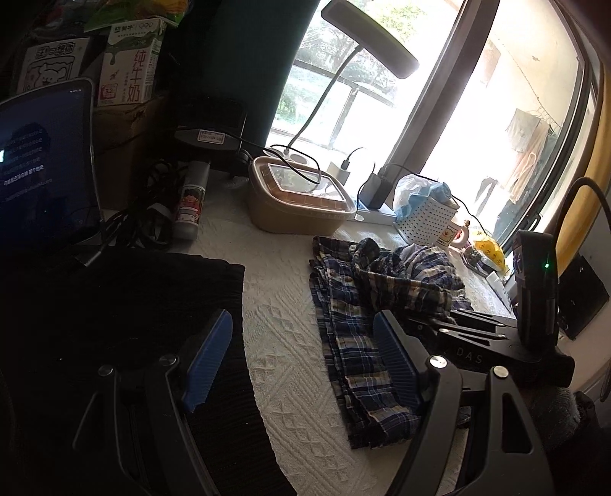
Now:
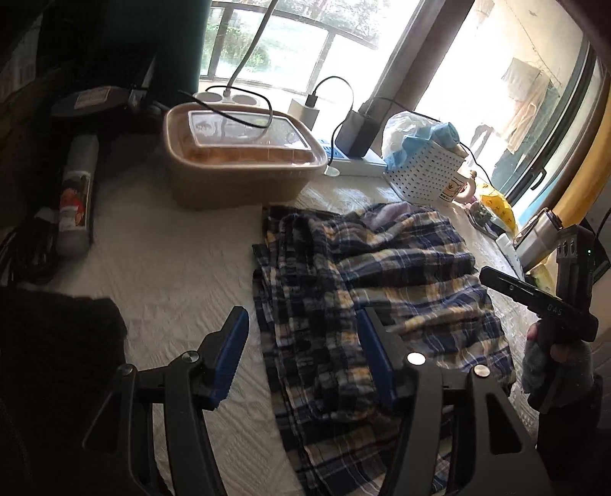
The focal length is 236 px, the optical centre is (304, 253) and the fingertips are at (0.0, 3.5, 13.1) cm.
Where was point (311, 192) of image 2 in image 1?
[342, 232]
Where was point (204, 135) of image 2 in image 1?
[281, 182]
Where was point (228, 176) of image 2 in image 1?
[296, 211]
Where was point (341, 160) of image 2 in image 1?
[363, 211]
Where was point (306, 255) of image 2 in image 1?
[345, 266]
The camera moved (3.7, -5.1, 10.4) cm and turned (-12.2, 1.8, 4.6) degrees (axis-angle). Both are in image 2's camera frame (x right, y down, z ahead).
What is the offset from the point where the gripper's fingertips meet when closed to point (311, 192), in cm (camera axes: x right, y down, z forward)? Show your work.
In image 1: (342, 232)
Lens distortion: small
With the camera's turn undone = (342, 232) rotated by (12.2, -1.8, -4.6) degrees = (332, 177)
Parallax in x = 332 - 311 = 21 px
Pixels from centre = 332 - 304 = 28 px
Depth = (focal length * move right - pixels from centre * move ahead) / parallax = (236 * 3.7 - 28 * 10.4) / 21 = (873.2 - 291.2) / 21 = 582 / 21 = 27.7 cm
Right of the camera ~ 0.9 cm
Down from the camera ~ -7.3 cm
Offset = (right, down, depth) - fingertips = (0.9, -7.3, 27.7) - (0.0, 3.5, 13.1) = (0.9, -10.8, 14.6) cm
Between the fingers? no
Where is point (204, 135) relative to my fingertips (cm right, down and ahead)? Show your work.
In image 1: (281, 182)
Lens distortion: too large to triangulate
Estimated depth ~ 17.2 cm
Right of the camera ~ -8.6 cm
Down from the camera ~ -10.2 cm
Offset = (right, down, depth) - fingertips = (-8.6, -10.2, 17.2) - (0.0, 3.5, 13.1) = (-8.6, -13.7, 4.1) cm
Between the fingers? no
